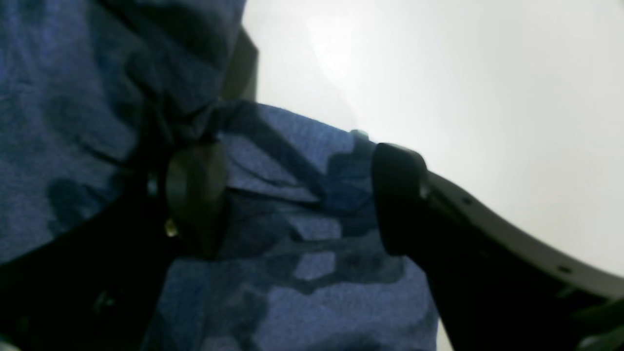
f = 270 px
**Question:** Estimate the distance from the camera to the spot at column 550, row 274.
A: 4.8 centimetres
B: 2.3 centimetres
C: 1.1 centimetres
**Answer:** A: 4.8 centimetres

